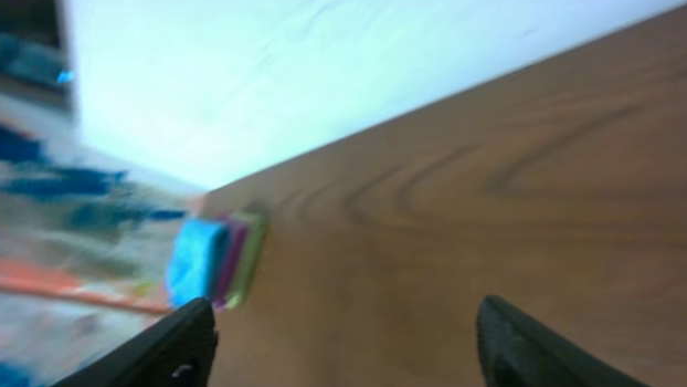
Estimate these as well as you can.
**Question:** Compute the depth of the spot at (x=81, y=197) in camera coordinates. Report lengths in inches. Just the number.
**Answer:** 42

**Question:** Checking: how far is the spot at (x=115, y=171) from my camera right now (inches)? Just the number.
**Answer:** 44

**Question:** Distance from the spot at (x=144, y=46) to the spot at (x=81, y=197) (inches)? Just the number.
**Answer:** 32

